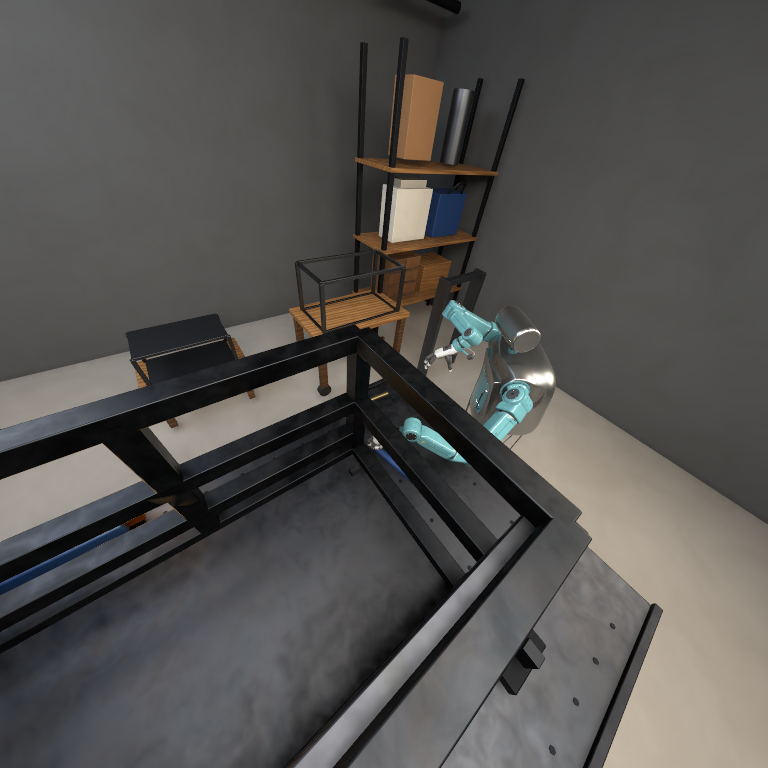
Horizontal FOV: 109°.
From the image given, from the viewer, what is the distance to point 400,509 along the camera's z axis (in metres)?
1.02

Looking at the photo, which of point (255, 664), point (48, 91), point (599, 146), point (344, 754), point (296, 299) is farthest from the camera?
point (296, 299)

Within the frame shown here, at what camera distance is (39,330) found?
2269 mm

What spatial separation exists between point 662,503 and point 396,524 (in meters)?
2.46

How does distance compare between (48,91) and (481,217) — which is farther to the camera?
(481,217)

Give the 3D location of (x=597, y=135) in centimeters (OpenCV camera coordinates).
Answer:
(164.1, -191.0, 208.7)

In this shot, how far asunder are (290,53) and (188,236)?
5.537ft

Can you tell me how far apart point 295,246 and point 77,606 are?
320.6 centimetres

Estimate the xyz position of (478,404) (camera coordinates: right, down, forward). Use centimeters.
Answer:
(49.9, 10.8, 143.3)

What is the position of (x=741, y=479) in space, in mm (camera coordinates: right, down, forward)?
(2808, 750, 2133)

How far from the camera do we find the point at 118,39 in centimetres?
169.9

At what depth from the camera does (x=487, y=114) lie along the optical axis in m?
2.62

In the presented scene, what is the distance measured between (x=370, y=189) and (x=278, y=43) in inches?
52.55

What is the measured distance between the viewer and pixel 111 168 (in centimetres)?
198.5

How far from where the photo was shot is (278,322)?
3378 mm

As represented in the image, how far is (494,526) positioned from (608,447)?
7.141ft

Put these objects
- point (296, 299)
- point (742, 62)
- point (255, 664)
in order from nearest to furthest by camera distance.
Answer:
point (255, 664)
point (742, 62)
point (296, 299)

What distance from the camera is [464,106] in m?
2.28

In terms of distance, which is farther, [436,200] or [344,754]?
[436,200]

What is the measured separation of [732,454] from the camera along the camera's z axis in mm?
2123

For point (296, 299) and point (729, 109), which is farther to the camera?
point (296, 299)

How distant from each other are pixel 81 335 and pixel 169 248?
111.6 cm

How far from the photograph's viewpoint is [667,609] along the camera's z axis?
1639 millimetres
